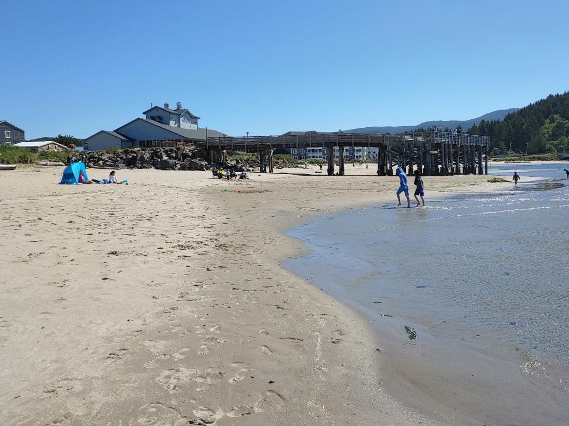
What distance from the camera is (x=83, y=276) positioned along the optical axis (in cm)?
638

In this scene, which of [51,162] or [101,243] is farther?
[51,162]

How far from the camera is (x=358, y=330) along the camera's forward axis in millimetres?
5130

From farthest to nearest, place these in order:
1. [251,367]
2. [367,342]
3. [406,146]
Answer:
[406,146]
[367,342]
[251,367]

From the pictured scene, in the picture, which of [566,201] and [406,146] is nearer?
[566,201]

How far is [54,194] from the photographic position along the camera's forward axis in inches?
656

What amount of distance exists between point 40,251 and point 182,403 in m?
5.56

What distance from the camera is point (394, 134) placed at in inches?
1784

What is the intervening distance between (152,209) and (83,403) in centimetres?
1154

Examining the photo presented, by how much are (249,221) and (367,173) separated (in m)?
40.8

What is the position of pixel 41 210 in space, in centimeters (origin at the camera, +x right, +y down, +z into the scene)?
(-660, -7, 1204)

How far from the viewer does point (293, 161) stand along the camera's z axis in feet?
252

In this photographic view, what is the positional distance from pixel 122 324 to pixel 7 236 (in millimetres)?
5292

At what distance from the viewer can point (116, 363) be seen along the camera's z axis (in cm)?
385

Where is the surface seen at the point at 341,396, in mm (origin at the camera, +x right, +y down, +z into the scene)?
(473, 1519, 3559)

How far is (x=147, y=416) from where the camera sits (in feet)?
10.2

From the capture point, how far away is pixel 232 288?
6.50 meters

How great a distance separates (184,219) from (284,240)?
11.0ft

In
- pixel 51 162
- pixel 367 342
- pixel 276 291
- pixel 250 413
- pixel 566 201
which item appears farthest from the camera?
pixel 51 162

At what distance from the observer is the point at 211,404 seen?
3301mm

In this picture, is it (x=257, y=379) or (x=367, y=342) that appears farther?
(x=367, y=342)

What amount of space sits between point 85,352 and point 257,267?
14.0ft

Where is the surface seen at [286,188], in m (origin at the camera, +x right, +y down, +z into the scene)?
(0.16, -1.65, 28.73)
